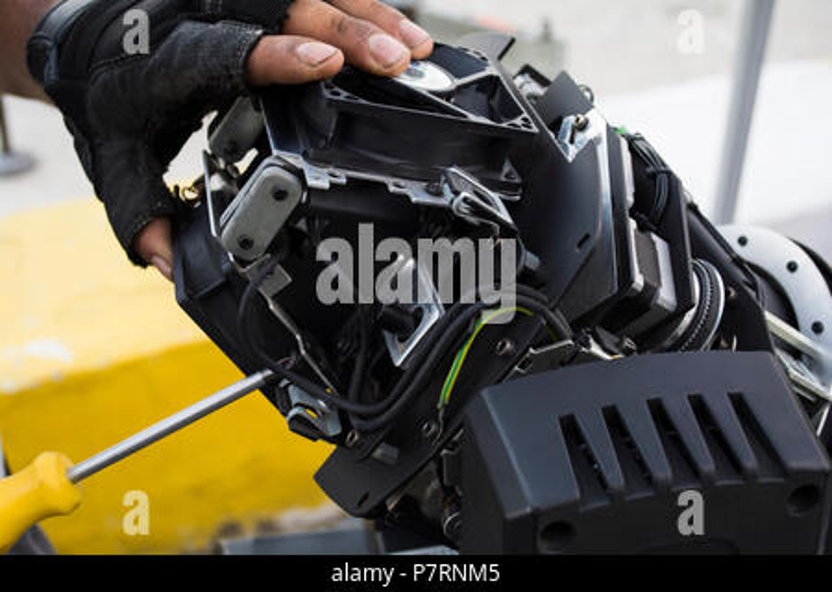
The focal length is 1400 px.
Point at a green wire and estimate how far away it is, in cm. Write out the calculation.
Location: (466, 348)
Endpoints: (437, 407), (507, 308)
Size in the image = sqrt((507 - 437)^2 + (407 - 308)^2) = 121 px
Physical size: about 4.5 cm
Distance from the camera = focal length * physical size / size in the image = 1400 * 4.5 / 121 = 52.1 cm
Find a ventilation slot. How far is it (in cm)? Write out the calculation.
Location: (583, 465)
Endpoints: (566, 417), (598, 504)
Size in the image = sqrt((598 - 566)^2 + (504 - 417)^2) = 93 px
Physical size: about 3.1 cm
Distance from the camera = focal length * physical size / size in the image = 1400 * 3.1 / 93 = 46.7 cm
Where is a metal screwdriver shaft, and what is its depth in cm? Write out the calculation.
Location: (169, 426)
Endpoints: (69, 478), (272, 374)
Size in the image = sqrt((272 - 69)^2 + (478 - 374)^2) = 228 px
Physical size: about 8.8 cm
Distance from the camera = focal length * physical size / size in the image = 1400 * 8.8 / 228 = 54.0 cm
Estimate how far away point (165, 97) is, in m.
0.56
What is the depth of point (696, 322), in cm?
54.6
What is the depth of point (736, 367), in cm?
49.1
